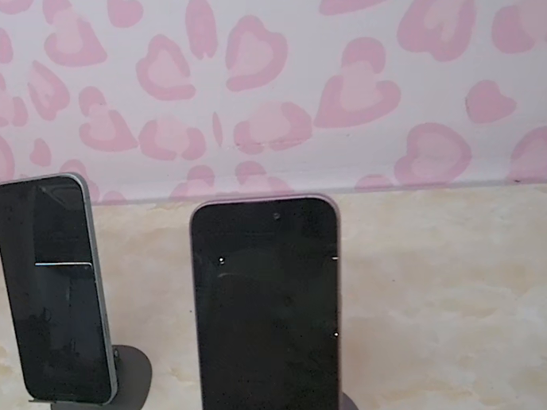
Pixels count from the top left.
What depth does the camera see the spot at pixel column 85, row 188 at (inches)? No need to be exact. Just the number.
12
Depth of the spot at pixel column 297, row 59 from the viewer (inches)? No need to be exact. Just the number.
21
Roughly how much farther back than the spot at pixel column 308, row 388 is the spot at pixel column 270, row 48 (inches)? No need to be exact. Just the number.
10
Of the two, the spot at pixel column 396, row 142 and the spot at pixel column 158, row 283, which one is farther back?
spot at pixel column 396, row 142
